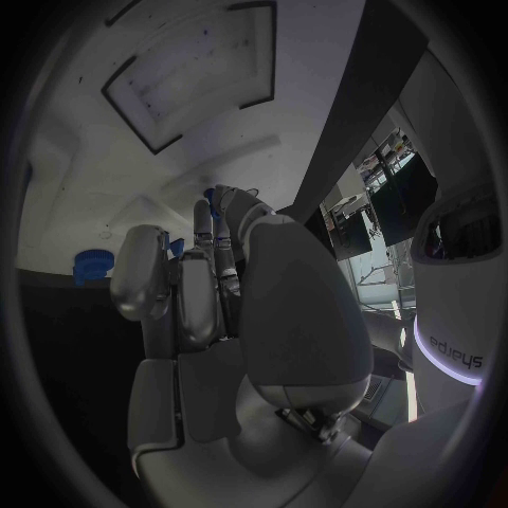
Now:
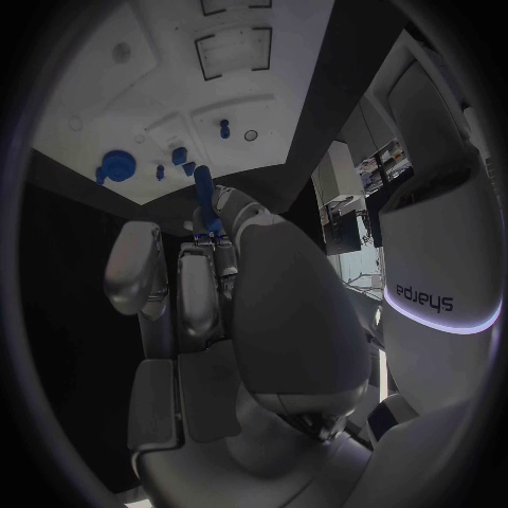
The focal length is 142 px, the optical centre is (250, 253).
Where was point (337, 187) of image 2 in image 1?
[340, 194]
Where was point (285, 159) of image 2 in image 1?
[293, 200]
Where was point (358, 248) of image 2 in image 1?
[367, 248]
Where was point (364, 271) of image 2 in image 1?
[375, 265]
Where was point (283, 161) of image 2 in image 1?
[290, 202]
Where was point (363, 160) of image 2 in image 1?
[364, 160]
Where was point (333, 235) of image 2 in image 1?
[341, 240]
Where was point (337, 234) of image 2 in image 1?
[344, 238]
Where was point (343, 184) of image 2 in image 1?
[345, 186]
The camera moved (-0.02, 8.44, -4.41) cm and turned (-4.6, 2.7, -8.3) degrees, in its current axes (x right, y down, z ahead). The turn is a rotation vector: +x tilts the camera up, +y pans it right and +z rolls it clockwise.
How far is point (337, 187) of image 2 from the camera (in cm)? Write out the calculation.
Match in image 1: (340, 194)
Lens distortion: too large to triangulate
Estimated depth ≈ 128.0 cm
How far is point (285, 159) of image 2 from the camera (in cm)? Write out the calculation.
Match in image 1: (293, 200)
Lens distortion: too large to triangulate
Estimated depth ≈ 29.2 cm
